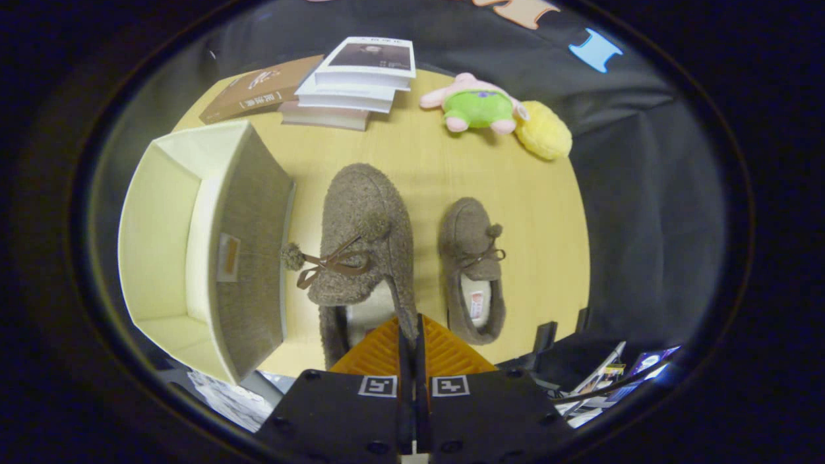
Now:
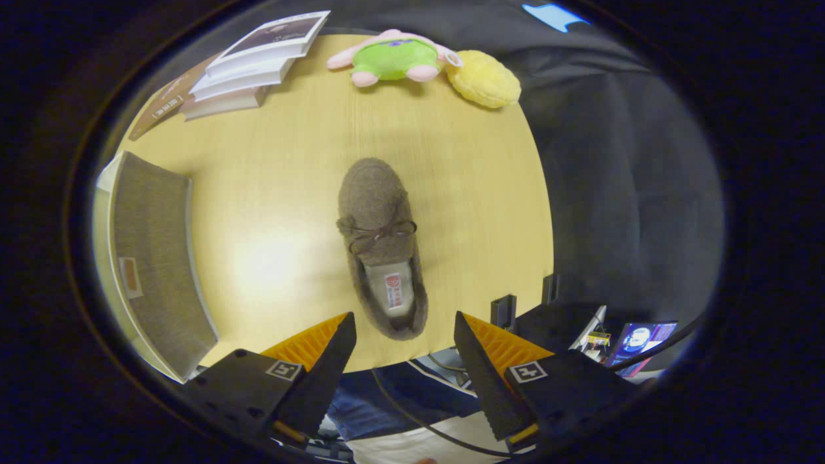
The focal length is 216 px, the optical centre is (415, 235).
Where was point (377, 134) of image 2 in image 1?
[466, 176]
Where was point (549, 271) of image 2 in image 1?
[584, 304]
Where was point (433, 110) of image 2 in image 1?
[505, 160]
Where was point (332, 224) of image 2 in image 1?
[432, 246]
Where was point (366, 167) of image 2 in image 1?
[469, 204]
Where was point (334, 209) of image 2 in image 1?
[434, 234]
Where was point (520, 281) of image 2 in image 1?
[560, 311]
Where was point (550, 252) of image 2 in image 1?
[586, 289]
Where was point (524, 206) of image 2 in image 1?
[569, 246]
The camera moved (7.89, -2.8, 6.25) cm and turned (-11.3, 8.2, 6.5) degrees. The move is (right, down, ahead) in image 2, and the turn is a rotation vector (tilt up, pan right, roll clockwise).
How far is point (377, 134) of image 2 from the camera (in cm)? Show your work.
Same point in image 1: (466, 176)
Lens distortion: too large to triangulate
Estimated depth ≈ 28.8 cm
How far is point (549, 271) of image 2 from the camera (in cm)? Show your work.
Same point in image 1: (584, 304)
Lens distortion: too large to triangulate
Estimated depth ≈ 44.4 cm
